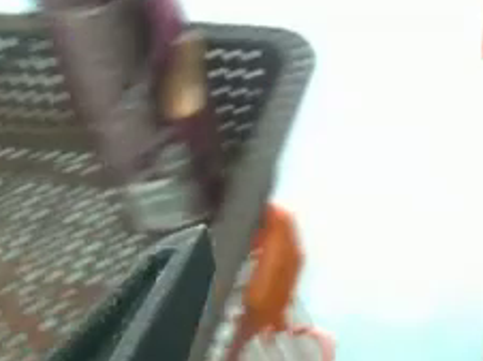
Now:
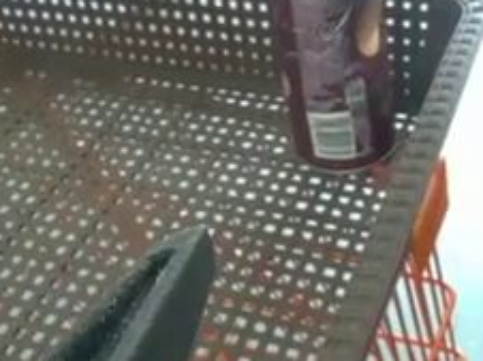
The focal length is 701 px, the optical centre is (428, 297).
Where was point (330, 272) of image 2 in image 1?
hidden
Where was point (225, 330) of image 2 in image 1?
out of view
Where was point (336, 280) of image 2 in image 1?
out of view
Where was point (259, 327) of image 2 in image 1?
out of view
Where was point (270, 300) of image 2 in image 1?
out of view
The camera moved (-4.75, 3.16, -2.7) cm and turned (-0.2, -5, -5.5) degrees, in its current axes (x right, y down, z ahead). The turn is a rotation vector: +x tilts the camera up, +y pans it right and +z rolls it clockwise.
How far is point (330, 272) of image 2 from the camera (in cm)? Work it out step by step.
Same point in image 1: hidden, so can't triangulate
Estimated depth ≈ 38.1 cm
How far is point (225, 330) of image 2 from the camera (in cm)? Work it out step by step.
Same point in image 1: out of view, so can't triangulate
Estimated depth ≈ 35.5 cm
